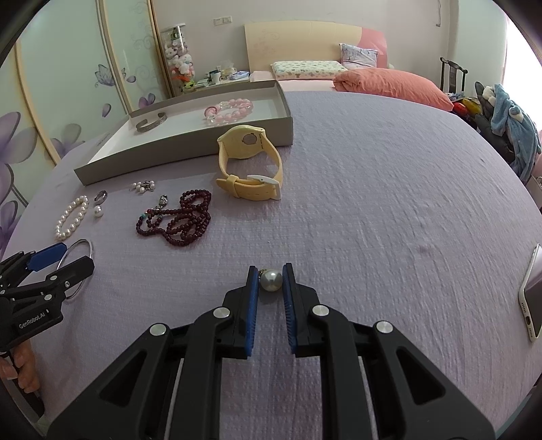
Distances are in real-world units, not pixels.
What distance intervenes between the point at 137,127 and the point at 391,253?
445 mm

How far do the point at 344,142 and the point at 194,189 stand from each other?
0.177 meters

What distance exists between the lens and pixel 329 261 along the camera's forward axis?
0.134 metres

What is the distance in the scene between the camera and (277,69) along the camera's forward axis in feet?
4.719

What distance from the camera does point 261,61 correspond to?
1632mm

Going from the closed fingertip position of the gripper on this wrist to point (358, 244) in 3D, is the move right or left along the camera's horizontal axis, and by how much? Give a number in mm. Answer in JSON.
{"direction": "right", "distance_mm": 61}

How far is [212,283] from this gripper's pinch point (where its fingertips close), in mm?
40

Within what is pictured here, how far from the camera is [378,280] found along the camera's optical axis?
0.121 meters

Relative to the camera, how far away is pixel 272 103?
32.0cm

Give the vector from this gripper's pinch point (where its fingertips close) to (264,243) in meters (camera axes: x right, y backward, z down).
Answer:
(-0.006, -0.017, -0.020)

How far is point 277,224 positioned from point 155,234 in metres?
0.104

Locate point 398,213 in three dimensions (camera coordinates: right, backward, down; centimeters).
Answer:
(10.8, -15.4, -0.5)

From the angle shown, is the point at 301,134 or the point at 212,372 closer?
the point at 212,372

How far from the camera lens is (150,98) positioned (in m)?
1.433

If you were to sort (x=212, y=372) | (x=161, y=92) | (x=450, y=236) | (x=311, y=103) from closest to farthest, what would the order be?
(x=212, y=372), (x=450, y=236), (x=311, y=103), (x=161, y=92)

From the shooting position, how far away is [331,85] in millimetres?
1330

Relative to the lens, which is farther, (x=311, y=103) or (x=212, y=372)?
(x=311, y=103)

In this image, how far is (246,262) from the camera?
0.138m

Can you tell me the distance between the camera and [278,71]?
4.673 feet

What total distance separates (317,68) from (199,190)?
5.973ft

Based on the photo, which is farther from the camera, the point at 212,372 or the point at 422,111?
the point at 422,111

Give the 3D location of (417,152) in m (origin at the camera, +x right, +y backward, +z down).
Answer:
(0.191, -0.213, -0.087)

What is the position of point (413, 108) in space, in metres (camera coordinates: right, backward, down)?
(0.309, -0.327, -0.242)

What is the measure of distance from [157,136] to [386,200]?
0.338m

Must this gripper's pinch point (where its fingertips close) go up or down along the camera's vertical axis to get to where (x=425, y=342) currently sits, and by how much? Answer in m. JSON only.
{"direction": "down", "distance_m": 0.041}

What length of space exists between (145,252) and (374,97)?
1.571 feet

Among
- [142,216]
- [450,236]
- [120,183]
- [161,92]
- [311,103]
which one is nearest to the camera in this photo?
[450,236]
